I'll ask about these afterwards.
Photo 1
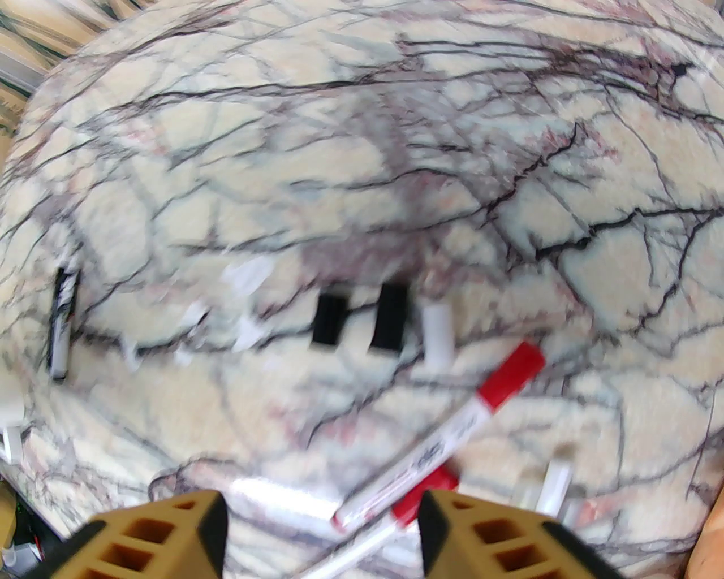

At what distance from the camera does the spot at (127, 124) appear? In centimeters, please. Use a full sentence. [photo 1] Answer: Looking through the camera, the spot at (127, 124) is about 30.7 centimetres away.
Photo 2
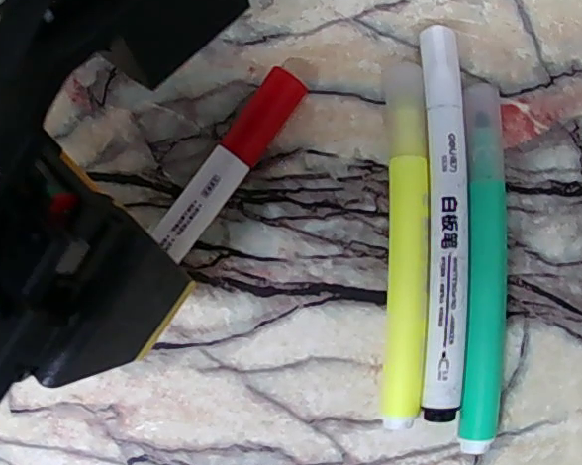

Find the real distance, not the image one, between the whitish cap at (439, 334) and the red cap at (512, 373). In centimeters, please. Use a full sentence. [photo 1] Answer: The whitish cap at (439, 334) and the red cap at (512, 373) are 4.2 centimetres apart.
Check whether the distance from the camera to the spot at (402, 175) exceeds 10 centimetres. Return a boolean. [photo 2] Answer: true
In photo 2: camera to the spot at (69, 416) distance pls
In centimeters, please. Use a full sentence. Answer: The spot at (69, 416) appears at a camera distance of 26.6 centimetres.
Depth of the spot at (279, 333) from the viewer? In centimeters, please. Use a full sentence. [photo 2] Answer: The image puts the spot at (279, 333) at a depth of 25.5 centimetres.
